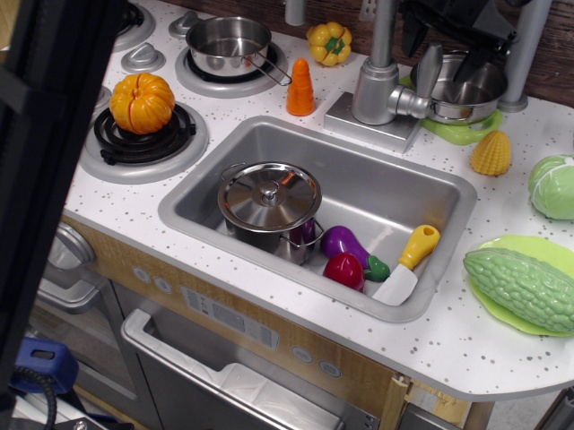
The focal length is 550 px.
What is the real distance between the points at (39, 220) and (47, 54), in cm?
5.4
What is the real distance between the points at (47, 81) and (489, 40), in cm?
39.8
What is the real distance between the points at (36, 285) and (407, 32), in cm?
40.3
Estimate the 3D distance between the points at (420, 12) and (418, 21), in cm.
0.8
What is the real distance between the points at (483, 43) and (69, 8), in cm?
39.2
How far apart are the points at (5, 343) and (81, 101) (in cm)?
8.9
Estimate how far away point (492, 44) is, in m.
0.46
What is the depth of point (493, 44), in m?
0.46
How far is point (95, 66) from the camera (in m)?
0.17
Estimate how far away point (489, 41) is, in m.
0.46
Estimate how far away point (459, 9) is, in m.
0.44
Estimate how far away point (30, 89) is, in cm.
15.7
